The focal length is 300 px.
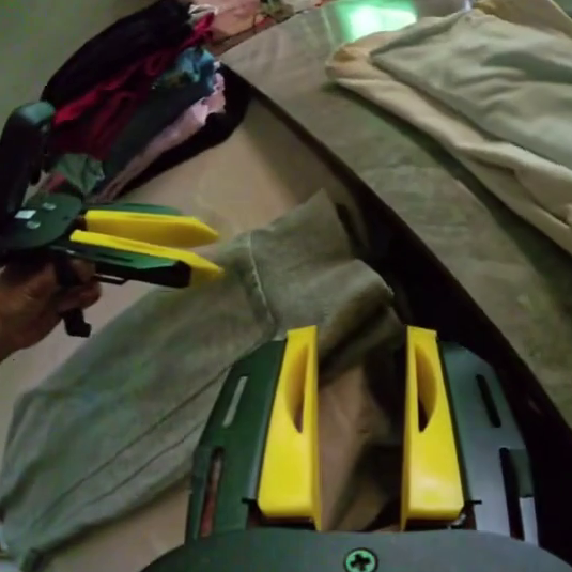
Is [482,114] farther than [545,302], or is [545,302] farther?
[482,114]

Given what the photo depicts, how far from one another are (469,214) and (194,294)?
0.329 m

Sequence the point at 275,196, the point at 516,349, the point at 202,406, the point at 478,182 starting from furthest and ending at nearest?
the point at 275,196 > the point at 202,406 > the point at 478,182 > the point at 516,349

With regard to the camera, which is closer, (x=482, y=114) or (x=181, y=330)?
(x=482, y=114)

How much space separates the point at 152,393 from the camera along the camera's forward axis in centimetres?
36.8

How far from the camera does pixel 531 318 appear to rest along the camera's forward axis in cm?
17.1

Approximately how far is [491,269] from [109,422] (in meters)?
0.511

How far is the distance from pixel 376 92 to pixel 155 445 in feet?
1.737

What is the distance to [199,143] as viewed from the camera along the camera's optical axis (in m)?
0.676

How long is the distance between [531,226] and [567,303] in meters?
0.076

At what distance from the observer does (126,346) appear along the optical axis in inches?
16.83

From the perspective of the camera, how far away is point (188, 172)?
0.661 meters

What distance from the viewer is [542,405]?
151 millimetres

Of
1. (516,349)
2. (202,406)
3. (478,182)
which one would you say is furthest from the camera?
(202,406)

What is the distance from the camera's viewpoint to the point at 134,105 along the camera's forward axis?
1.907 ft

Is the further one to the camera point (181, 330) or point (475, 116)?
point (181, 330)

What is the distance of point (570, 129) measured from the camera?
0.165 meters

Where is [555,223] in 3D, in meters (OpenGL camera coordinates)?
(0.195, 0.057, -0.164)

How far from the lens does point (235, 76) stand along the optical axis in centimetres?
69.0

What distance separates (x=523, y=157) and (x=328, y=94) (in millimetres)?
335

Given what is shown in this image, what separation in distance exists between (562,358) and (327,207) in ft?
0.956

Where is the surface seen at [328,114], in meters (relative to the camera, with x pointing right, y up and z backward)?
(0.049, 0.247, -0.400)

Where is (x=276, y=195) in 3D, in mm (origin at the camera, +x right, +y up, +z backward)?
(-19, 145, -482)
